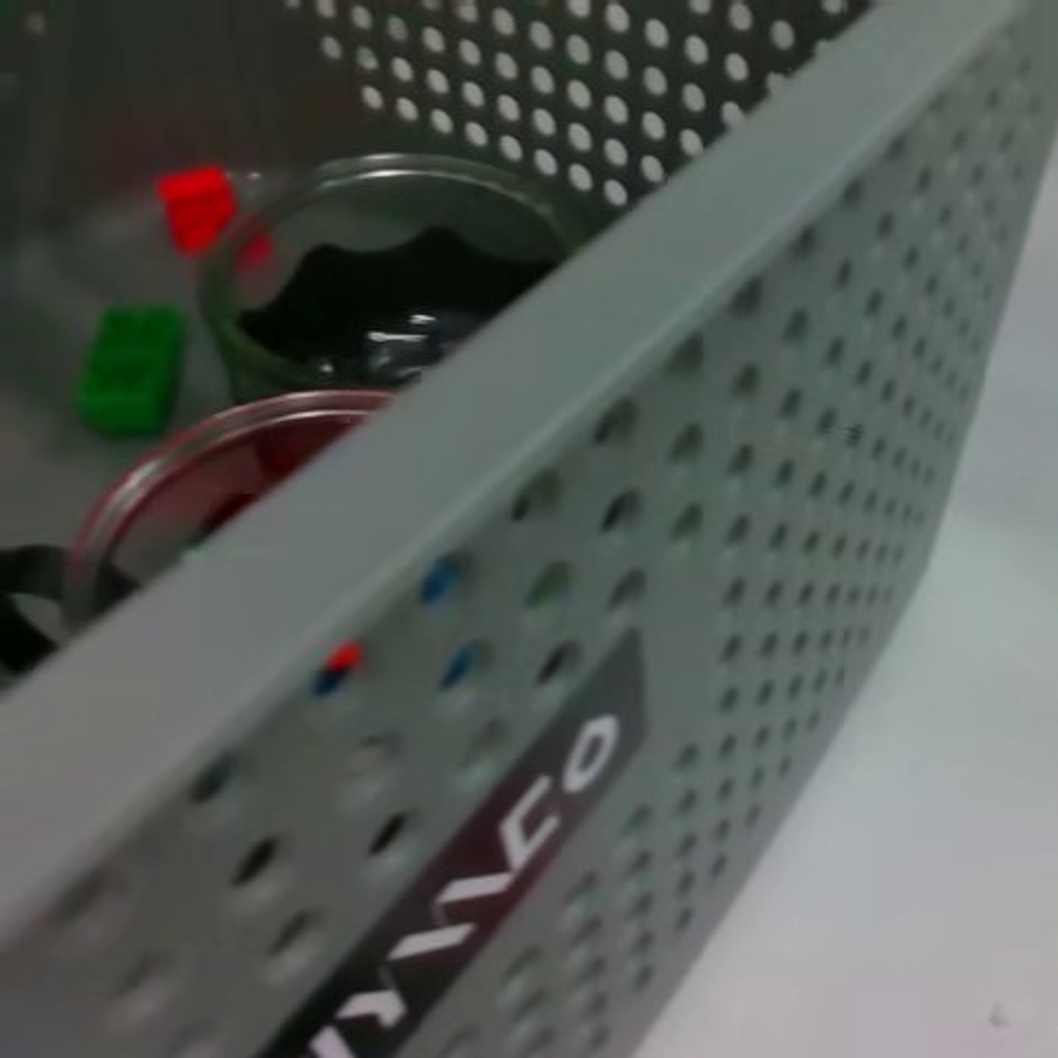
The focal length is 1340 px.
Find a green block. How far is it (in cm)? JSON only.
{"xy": [126, 391], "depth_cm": 29.3}
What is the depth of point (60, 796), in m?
0.065
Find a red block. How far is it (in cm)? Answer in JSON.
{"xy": [197, 197], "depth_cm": 34.1}
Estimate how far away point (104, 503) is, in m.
0.217
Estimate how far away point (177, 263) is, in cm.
34.2
